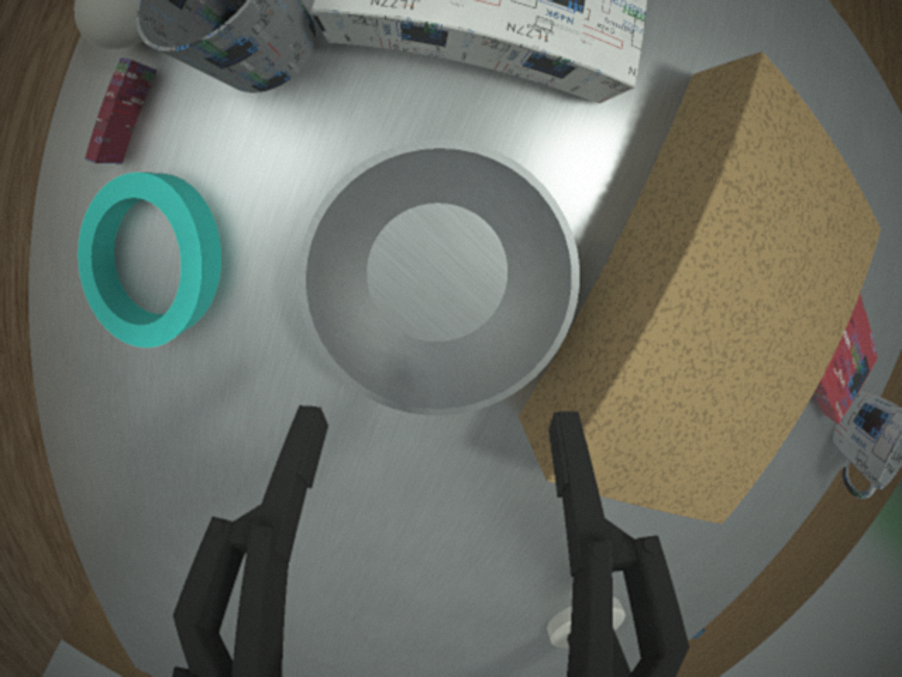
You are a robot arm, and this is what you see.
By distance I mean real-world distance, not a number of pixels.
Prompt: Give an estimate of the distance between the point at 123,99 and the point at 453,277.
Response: ~22.9 centimetres

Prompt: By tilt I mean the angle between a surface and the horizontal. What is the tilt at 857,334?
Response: ~0 degrees

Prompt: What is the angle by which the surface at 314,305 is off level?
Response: ~66 degrees

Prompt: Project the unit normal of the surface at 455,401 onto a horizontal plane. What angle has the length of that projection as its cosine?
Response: ~23 degrees

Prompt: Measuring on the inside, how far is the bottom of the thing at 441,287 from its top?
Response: ~3.3 centimetres

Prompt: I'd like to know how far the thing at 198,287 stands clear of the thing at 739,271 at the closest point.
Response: ~20.6 centimetres

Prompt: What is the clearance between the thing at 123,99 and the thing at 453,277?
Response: ~15.2 centimetres

